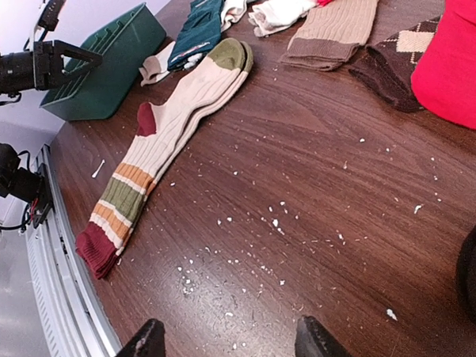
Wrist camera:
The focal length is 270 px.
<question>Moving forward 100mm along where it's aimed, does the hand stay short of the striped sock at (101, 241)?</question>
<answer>Yep</answer>
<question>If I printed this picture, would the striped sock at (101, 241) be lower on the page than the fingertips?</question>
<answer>Nope.</answer>
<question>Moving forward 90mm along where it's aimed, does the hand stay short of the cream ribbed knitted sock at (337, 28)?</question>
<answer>Yep</answer>
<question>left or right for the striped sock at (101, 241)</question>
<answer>Pretty sure it's left.</answer>
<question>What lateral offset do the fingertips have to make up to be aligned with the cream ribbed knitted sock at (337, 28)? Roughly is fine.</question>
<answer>Probably 11cm to the right.</answer>
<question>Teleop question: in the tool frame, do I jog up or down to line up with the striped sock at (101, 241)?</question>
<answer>Move the gripper down.</answer>
